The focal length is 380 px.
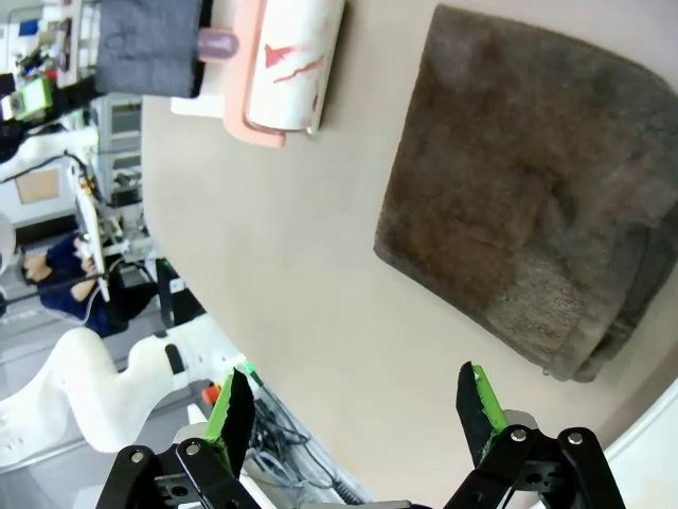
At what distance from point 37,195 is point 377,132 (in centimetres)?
310.8

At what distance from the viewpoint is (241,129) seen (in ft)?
0.859

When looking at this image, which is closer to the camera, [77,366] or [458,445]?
[458,445]

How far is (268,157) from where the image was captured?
34.6cm

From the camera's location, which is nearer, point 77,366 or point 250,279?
point 250,279

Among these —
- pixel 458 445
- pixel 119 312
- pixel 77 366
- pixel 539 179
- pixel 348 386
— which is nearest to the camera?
pixel 539 179

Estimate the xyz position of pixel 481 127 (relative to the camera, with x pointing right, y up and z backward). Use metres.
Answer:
(0.075, 0.072, -0.187)

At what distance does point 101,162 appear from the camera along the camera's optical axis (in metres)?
1.662

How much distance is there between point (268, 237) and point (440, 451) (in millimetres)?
254

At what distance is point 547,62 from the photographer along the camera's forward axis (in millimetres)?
149

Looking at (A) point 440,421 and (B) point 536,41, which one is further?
(A) point 440,421

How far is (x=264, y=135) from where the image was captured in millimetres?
265

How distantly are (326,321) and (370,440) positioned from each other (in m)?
0.124

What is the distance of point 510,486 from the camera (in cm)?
7.6

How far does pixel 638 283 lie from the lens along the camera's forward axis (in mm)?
140

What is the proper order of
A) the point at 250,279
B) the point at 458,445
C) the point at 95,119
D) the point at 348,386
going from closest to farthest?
the point at 458,445 < the point at 348,386 < the point at 250,279 < the point at 95,119

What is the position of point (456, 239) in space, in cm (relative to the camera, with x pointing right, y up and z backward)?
(6.8, 1.5, -21.7)

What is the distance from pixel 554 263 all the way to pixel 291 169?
0.229 meters

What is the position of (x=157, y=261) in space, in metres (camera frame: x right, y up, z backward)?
(-1.059, 0.018, -2.082)

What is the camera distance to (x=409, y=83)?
0.221 m

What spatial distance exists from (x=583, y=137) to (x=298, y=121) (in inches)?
7.00

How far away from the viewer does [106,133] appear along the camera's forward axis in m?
1.629
